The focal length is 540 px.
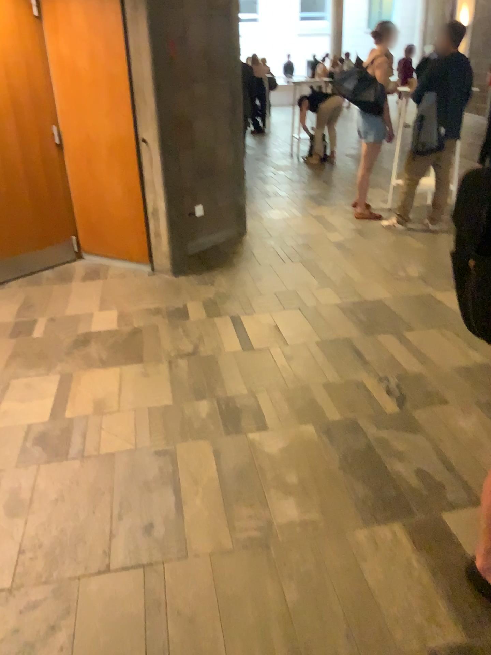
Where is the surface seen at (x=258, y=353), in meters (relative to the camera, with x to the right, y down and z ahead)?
(0.08, 0.19, 3.12)

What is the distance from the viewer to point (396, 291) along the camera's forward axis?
390 centimetres

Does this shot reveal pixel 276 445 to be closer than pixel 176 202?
Yes

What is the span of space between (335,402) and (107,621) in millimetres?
1418

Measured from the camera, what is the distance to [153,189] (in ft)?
13.2

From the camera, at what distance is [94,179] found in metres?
4.25

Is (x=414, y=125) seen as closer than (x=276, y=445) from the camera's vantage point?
No

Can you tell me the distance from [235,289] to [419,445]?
6.80ft

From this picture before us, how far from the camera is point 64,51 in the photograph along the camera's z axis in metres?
3.92

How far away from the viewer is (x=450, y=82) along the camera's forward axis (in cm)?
448

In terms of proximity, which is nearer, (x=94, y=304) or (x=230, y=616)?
(x=230, y=616)

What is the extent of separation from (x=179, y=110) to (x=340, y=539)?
346 cm

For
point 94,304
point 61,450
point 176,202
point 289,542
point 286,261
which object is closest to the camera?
point 289,542

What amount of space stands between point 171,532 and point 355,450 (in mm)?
841

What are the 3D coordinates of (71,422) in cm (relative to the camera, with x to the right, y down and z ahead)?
(-80, 47, 253)

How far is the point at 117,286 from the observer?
13.6 ft

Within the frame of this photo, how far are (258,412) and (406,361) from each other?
3.07 feet

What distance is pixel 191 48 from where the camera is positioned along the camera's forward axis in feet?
13.7

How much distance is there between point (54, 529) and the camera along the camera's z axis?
75.8 inches

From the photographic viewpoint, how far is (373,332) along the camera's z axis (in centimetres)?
331

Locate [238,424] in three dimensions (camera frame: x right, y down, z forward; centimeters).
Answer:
(-3, 47, 248)

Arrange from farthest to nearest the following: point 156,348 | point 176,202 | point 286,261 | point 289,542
1. point 286,261
2. point 176,202
3. point 156,348
4. point 289,542

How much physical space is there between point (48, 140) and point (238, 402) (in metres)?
2.78
